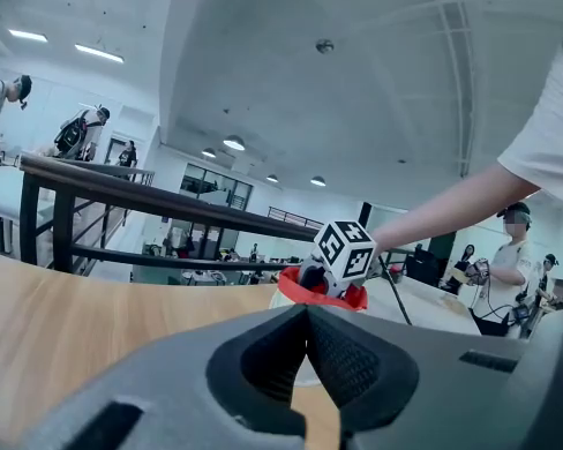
Of point [329, 88] and point [373, 216], is the latter farther from the camera?
Options: No | Yes
Yes
Tell me the distance from the camera to point [336, 117].
Options: 8.99 m | 14.98 m | 3.24 m | 5.40 m
3.24 m
What's the camera depth reading for point [403, 99]?
Options: 8.10 m | 2.13 m | 5.19 m | 3.33 m
2.13 m
What is the direct line distance between point [329, 88] and point [412, 186]?
Options: 2.64 m | 5.63 m | 3.86 m
3.86 m
Point [412, 186]: less than 3 m from camera?
Options: Yes | No
No
what's the real distance point [336, 117] to point [403, 99]
Options: 2.64 m | 0.77 m | 4.87 m | 1.43 m
1.43 m
